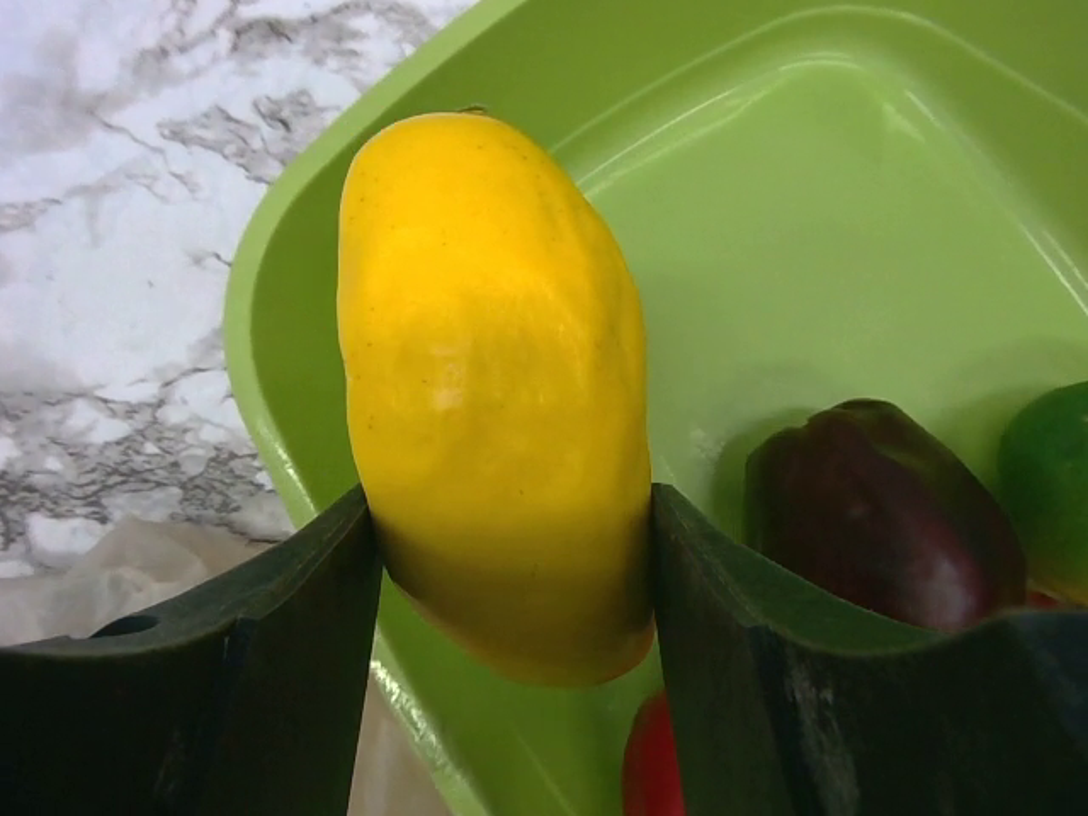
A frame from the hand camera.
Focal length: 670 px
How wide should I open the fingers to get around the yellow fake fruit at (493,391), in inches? 2.2 in
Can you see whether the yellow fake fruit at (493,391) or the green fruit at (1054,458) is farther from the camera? the green fruit
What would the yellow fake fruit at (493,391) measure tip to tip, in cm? 11.2 cm
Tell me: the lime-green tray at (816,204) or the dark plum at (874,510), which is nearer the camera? the dark plum
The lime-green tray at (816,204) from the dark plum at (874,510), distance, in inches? 4.9 in
